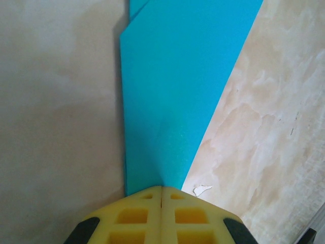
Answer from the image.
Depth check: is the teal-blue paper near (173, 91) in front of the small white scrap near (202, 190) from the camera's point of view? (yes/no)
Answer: yes
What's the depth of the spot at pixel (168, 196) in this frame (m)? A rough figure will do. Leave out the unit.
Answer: 0.08
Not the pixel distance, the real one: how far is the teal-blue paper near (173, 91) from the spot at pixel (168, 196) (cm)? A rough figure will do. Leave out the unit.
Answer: 4
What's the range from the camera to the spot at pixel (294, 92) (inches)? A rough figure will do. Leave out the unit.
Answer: 6
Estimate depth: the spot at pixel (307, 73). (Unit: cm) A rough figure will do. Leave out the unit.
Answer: 16
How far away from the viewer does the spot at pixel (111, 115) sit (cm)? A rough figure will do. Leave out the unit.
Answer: 7
